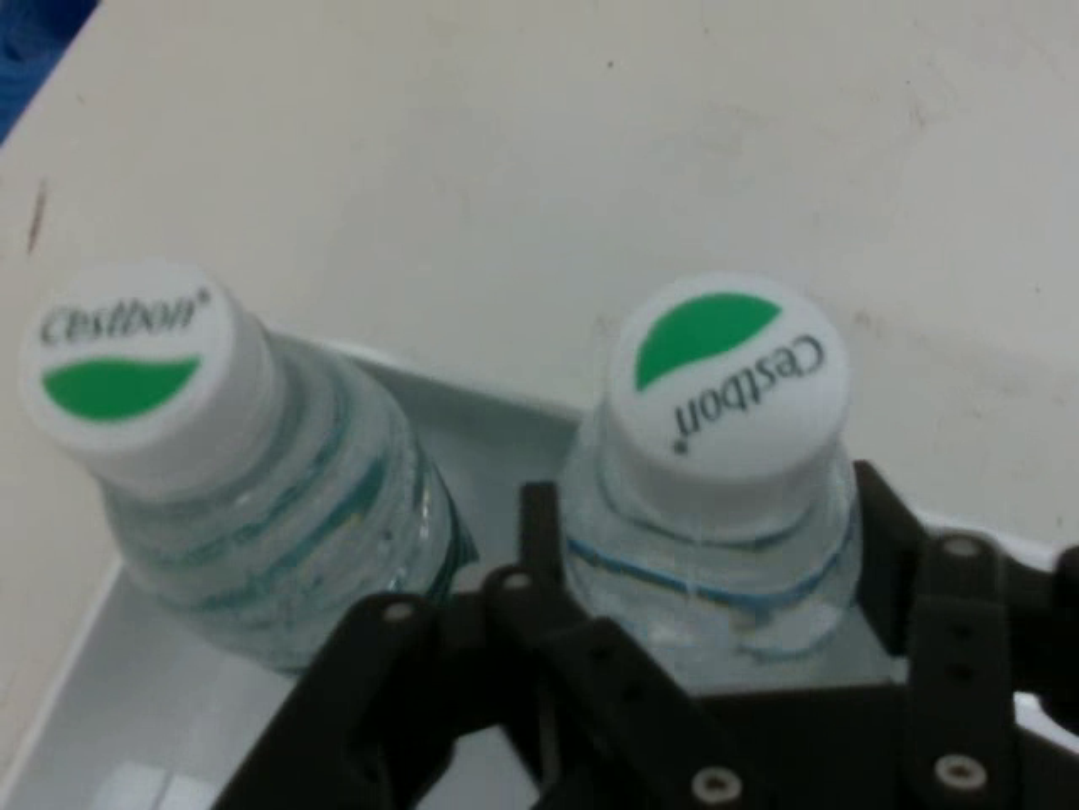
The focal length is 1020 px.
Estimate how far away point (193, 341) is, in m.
0.144
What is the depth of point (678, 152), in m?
0.380
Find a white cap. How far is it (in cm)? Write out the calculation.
Pixel: (147, 375)
Opposite edges: (65, 290), (245, 470)
Size in the image = √((245 - 65)² + (470 - 290)²) = 255 px
Actual size ≈ 3.6 cm
Depth = focal length × actual size / size in the image = 1020 × 3.6 / 255 = 14.4 cm
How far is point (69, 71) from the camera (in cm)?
42.5
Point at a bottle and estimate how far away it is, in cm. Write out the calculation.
Pixel: (272, 488)
Opposite edges: (113, 528), (362, 372)
Size in the image = √((362 - 113)² + (528 - 372)²) = 294 px
Actual size ≈ 5.1 cm
Depth = focal length × actual size / size in the image = 1020 × 5.1 / 294 = 17.7 cm
